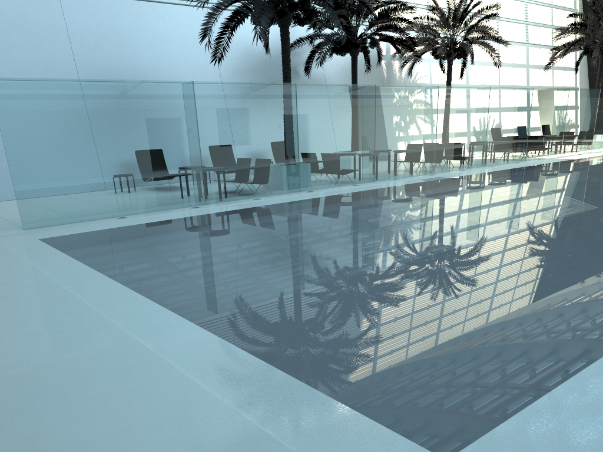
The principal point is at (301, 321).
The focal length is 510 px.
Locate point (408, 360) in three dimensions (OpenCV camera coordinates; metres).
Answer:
(0.80, 0.29, 3.83)

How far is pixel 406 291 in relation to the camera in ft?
17.7

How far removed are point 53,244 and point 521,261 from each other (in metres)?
7.22

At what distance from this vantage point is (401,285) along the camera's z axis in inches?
221

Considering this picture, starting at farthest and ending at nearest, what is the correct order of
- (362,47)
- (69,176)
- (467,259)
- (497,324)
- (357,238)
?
(362,47)
(69,176)
(357,238)
(467,259)
(497,324)

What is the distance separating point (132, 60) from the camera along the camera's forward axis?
54.5 ft

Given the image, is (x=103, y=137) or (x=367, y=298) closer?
(x=367, y=298)

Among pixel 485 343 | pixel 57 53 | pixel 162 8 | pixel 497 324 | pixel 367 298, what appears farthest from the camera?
pixel 162 8

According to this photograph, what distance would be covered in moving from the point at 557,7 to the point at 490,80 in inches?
372

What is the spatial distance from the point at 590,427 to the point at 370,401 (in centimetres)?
125

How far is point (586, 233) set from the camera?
7.64 m

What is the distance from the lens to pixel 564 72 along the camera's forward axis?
109ft

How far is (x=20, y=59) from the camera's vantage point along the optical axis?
48.2 feet

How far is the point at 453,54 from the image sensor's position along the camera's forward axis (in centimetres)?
2224

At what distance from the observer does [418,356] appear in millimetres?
3880

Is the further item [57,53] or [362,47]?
[362,47]

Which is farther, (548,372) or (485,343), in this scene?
(485,343)

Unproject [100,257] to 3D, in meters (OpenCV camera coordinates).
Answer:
(-2.94, -0.94, 7.51)

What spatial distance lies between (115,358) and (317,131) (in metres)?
11.1

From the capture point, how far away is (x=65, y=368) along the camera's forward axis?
385 centimetres

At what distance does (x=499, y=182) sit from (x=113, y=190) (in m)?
10.2

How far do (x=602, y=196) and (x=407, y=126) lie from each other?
6.51 metres

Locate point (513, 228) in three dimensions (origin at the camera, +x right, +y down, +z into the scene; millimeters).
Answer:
(3410, -1506, 8269)
